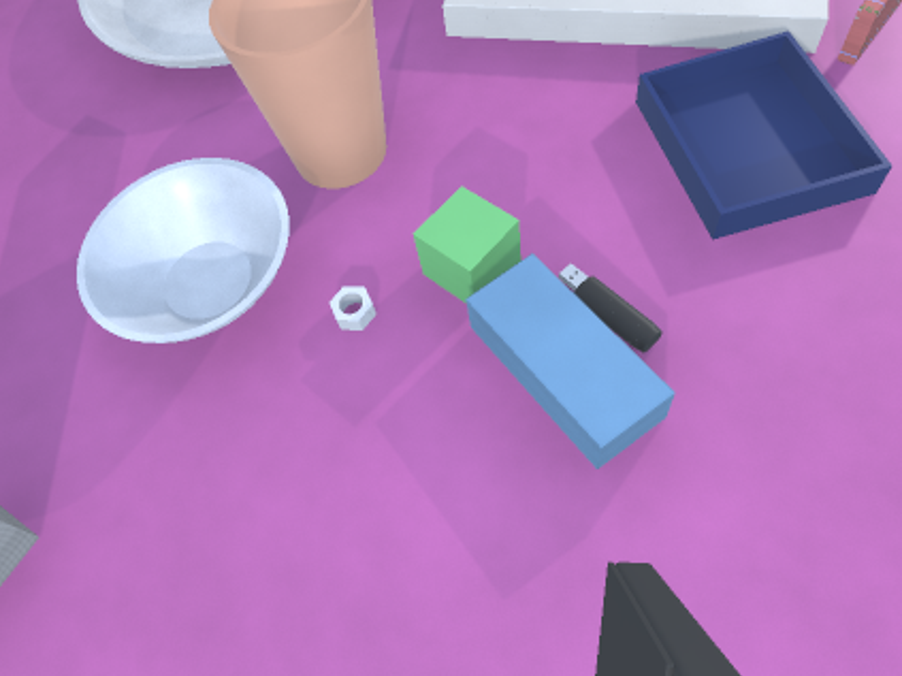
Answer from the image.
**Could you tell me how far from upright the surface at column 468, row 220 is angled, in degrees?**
90 deg.

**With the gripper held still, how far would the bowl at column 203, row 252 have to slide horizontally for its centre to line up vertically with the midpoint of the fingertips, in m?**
0.233 meters.

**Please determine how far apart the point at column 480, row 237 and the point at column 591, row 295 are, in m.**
0.058 meters.

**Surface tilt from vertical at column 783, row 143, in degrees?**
90 deg.

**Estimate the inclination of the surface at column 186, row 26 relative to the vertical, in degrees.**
90 deg.

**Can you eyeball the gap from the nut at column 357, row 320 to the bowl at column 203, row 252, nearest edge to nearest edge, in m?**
0.030 meters.

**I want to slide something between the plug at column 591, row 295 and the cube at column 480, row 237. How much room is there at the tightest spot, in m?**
0.022 meters.

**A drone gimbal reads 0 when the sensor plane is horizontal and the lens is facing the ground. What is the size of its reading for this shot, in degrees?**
29 deg.

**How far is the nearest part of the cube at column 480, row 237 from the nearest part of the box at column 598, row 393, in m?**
0.006 meters.

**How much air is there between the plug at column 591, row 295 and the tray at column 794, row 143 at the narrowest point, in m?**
0.057 meters.

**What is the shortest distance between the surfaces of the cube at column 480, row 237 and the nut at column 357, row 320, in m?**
0.030 meters.

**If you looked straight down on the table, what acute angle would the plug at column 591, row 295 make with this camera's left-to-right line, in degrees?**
48 deg.

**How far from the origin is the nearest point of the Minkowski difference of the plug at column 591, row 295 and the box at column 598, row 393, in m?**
0.008 meters.

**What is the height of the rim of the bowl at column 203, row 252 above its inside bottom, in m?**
0.033 meters.

